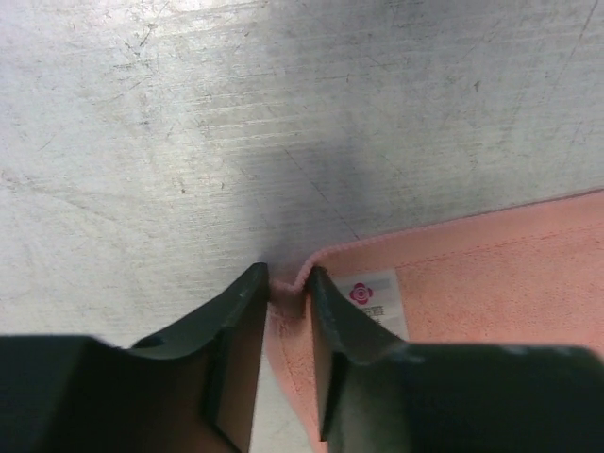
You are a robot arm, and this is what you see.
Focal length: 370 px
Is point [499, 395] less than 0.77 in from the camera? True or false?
false
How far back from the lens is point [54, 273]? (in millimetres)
around 154 mm
